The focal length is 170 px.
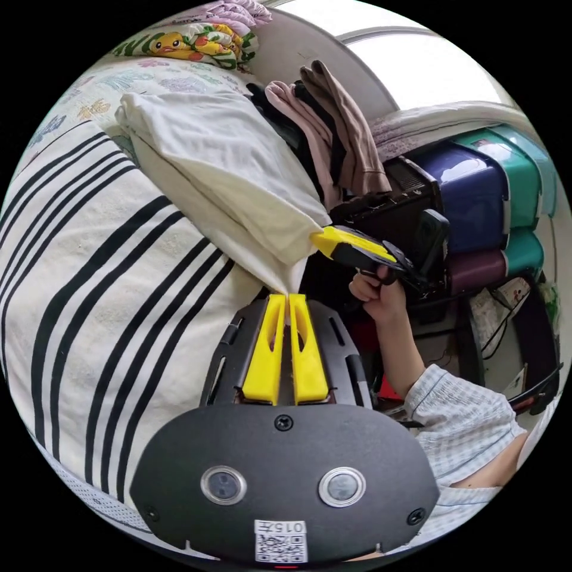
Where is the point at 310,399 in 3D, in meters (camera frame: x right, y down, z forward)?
(0.008, 0.044, 0.060)

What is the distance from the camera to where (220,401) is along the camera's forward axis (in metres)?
0.055

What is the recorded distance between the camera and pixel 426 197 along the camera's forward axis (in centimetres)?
38.7

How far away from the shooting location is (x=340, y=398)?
0.058m

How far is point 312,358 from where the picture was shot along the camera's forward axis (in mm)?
75

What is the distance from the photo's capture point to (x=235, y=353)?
75 millimetres

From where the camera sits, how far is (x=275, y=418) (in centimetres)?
4.6

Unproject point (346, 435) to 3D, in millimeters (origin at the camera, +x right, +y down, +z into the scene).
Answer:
(19, 47, 40)

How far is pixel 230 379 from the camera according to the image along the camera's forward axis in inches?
2.50

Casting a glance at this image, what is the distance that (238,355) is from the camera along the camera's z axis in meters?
0.074

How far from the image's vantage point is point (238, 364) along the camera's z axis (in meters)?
0.070
